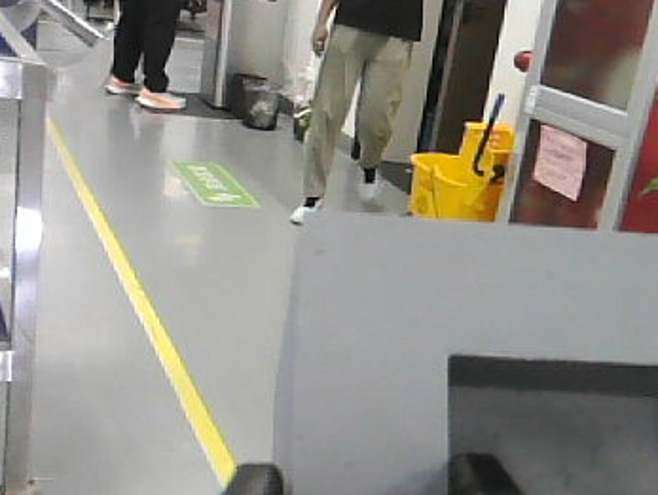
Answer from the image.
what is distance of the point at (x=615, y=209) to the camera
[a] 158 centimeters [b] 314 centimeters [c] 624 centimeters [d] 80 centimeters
[b]
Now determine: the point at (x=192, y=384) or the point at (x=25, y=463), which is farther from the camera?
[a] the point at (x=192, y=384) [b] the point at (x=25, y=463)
[a]
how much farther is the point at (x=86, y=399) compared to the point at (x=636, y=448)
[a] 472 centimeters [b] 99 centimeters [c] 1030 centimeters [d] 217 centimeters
[d]
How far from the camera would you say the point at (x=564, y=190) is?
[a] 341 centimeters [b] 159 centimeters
[a]
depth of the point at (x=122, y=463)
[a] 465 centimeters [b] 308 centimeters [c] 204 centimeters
[c]
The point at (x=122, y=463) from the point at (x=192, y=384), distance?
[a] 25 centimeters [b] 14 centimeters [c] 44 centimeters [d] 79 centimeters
[c]
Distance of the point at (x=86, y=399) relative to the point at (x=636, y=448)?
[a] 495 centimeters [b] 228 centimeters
[b]
